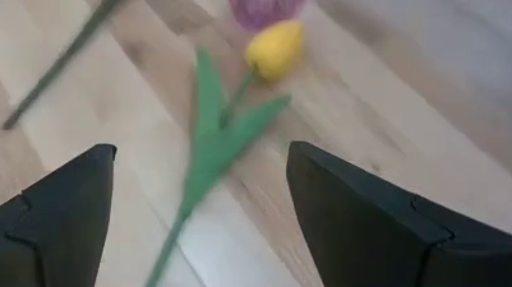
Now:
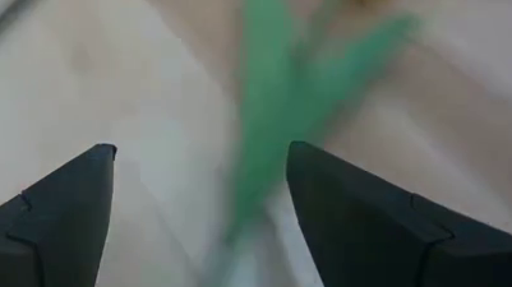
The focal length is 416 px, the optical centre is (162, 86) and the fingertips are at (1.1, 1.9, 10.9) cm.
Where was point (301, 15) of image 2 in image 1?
[230, 88]
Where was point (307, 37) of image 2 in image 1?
[231, 104]
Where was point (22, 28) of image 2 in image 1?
[61, 84]
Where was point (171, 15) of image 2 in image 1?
[154, 82]
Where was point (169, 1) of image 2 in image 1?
[152, 72]
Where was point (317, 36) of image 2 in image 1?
[237, 103]
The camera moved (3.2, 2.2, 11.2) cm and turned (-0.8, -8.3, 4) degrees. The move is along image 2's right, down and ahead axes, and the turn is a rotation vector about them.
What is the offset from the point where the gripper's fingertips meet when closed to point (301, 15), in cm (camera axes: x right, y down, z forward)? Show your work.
In image 1: (230, 88)
Lens distortion: small
With the camera's turn undone = (230, 88) rotated by (0.8, 8.3, -4) degrees = (294, 75)
Shift in y = 75 - 15 = 60 px
Pixels from centre = 75 - 86 = -11 px
Depth = (focal length * move down - pixels from centre * move ahead) / shift = (416 * 2.2 - (-11) * 11.2) / 60 = (915.2 - (-123.2)) / 60 = 1038.4 / 60 = 17.3 cm
Right of the camera = (x - centre x) * depth / focal length = (301 - 162) * 17.3 / 416 = 5.8 cm
Down from the camera = (y - centre y) * depth / focal length = (15 - 86) * 17.3 / 416 = -3.0 cm
Offset = (right, down, depth) - fingertips = (5.8, -3.0, 17.3) - (1.1, 1.9, 10.9) = (4.7, -4.9, 6.4) cm
Is that point where the fingertips would close? no
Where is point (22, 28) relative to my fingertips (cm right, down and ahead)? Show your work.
In image 1: (61, 84)
Lens distortion: small
With the camera's turn undone = (61, 84) rotated by (0.8, 8.3, -4) degrees = (123, 83)
Shift in x = 123 - 22 = 101 px
Pixels from centre = 123 - 162 = -39 px
Depth = (focal length * move right - pixels from centre * move ahead) / shift = (416 * 3.2 - (-39) * 11.2) / 101 = (1331.2 - (-436.8)) / 101 = 1768 / 101 = 17.5 cm
Right of the camera = (x - centre x) * depth / focal length = (22 - 162) * 17.5 / 416 = -5.9 cm
Down from the camera = (y - centre y) * depth / focal length = (28 - 86) * 17.5 / 416 = -2.4 cm
Offset = (right, down, depth) - fingertips = (-5.9, -2.4, 17.5) - (1.1, 1.9, 10.9) = (-7.0, -4.3, 6.6) cm
Is that point where the fingertips would close? no
